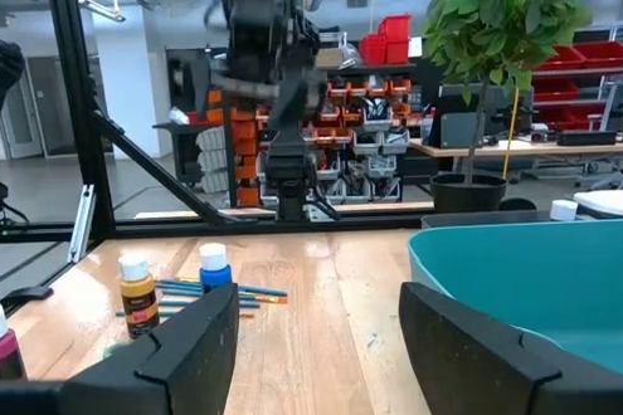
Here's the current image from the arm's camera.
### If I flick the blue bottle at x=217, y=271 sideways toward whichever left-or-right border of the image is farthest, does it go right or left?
Right.

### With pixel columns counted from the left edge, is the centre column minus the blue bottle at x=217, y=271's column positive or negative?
Positive.

